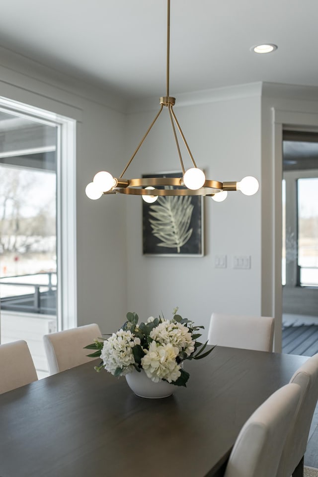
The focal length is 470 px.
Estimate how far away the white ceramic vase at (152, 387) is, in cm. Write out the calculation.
Edge pixels: (125, 375), (171, 395)
True size ≈ 19.9 cm
Size in pixels = sqrt((171 - 125)^2 + (395 - 375)^2) = 50 px
Distance = focal length * true size / size in pixels = 470 * 19.9 / 50 = 187.1 cm
